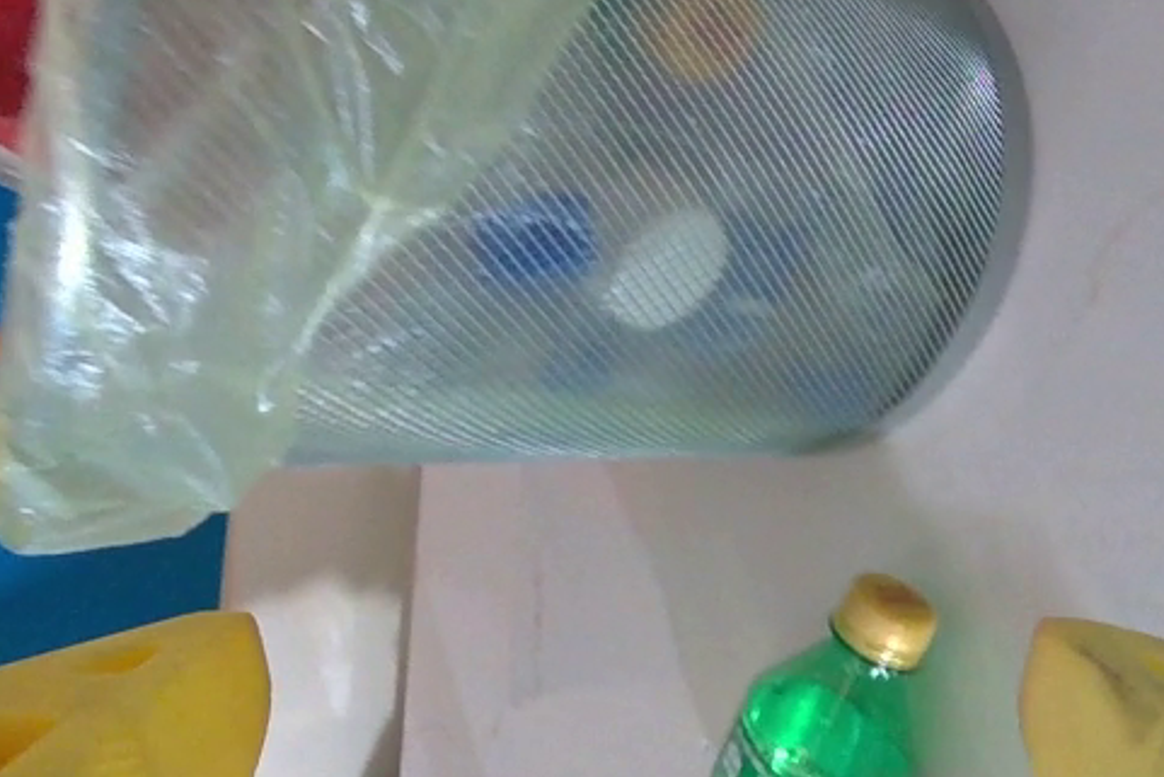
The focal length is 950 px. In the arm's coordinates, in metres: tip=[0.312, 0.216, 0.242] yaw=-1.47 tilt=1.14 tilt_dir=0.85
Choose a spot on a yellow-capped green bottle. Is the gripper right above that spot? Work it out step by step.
Yellow-capped green bottle: at (816, 768)
Where the gripper would land: right of the picture
Gap right in the picture: about -0.161 m
Gap up in the picture: about -0.053 m
Picture right, in the arm's axes = (cos(yaw), sin(yaw)) = (cos(-1.47), sin(-1.47)) = (0.101, -0.995)
Picture up, in the arm's axes = (-sin(yaw), cos(yaw)) = (0.995, 0.101)
Move = gap right * picture right + gap up * picture up = -0.161 * (0.101, -0.995) + (-0.053) * (0.995, 0.101) = (-0.069, 0.155) m
Target = tip + move = (0.312, 0.216) + (-0.069, 0.155) = (0.243, 0.371) m
Length of the move = sqrt((-0.069)^2 + 0.155^2) = 0.170 m
Lined up (within 0.02 m)? 0.170 >= 0.02, so no
